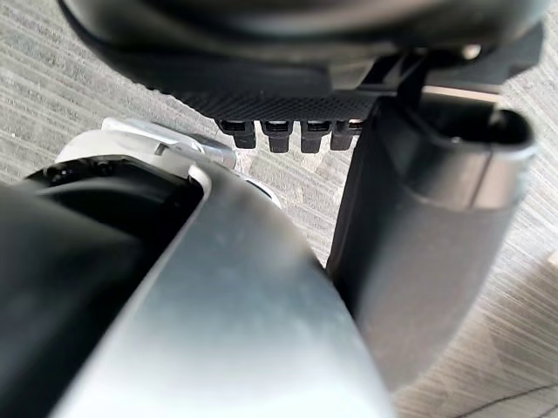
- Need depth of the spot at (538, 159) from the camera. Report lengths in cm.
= 75.0
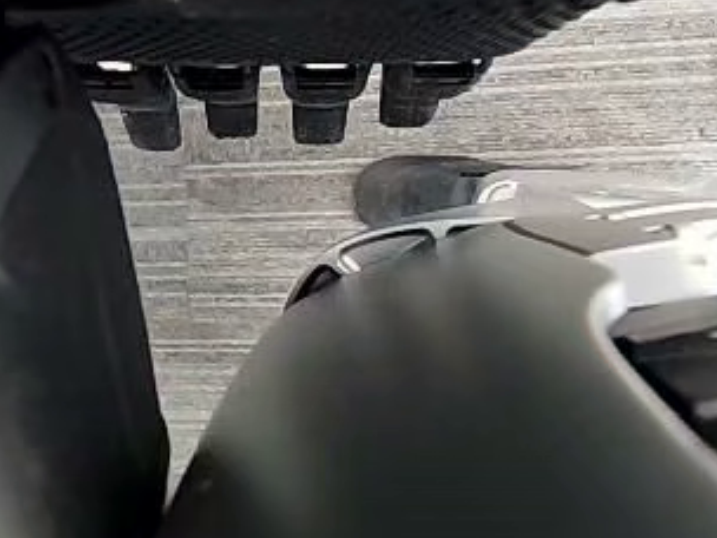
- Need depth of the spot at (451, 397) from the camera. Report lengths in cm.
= 8.0
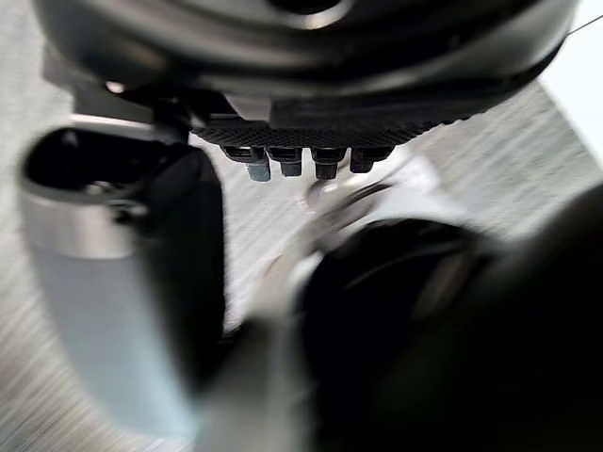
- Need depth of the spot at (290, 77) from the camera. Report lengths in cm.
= 5.0
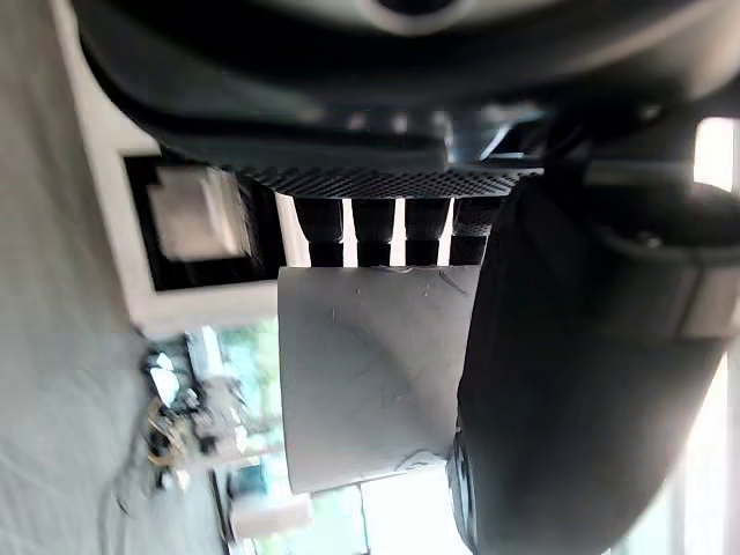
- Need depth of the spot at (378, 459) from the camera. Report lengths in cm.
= 9.0
